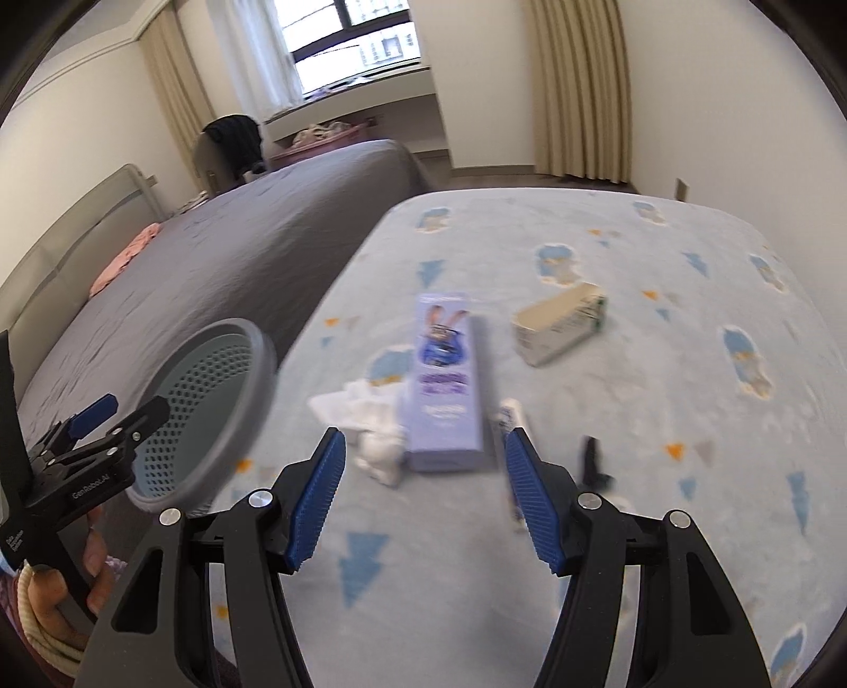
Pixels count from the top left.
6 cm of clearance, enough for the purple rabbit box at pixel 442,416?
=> yes
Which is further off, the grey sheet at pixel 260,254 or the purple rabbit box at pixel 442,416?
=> grey sheet
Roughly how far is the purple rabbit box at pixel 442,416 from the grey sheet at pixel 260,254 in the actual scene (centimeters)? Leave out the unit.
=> 54.0
